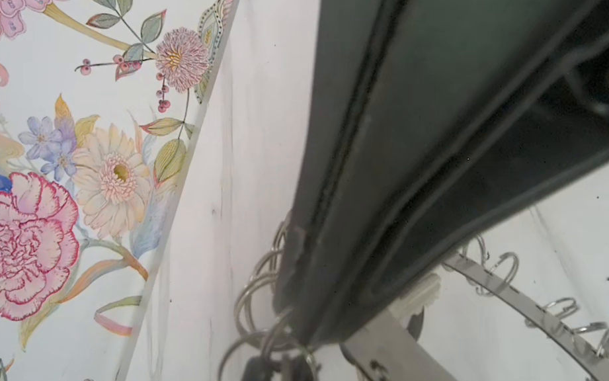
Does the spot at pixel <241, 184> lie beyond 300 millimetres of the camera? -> Yes
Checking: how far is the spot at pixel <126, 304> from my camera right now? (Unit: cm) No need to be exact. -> Approximately 63 centimetres.
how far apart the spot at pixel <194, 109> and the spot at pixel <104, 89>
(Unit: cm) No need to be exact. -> Approximately 14 centimetres.
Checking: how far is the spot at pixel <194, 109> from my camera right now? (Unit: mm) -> The spot at pixel <194, 109> sits about 672 millimetres away.
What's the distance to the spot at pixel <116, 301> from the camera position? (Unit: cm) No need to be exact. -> Maybe 62 centimetres.
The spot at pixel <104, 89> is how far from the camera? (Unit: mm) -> Its depth is about 570 millimetres.
